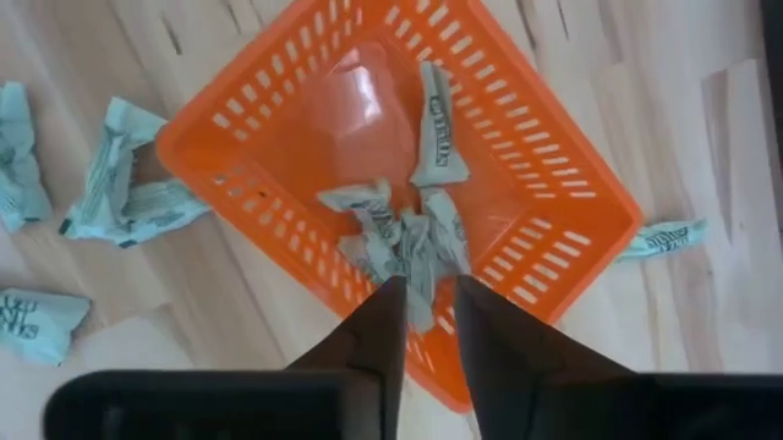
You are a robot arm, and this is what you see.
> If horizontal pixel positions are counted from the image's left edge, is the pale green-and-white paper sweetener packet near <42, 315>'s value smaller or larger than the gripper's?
smaller
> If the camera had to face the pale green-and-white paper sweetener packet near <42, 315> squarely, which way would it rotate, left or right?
left
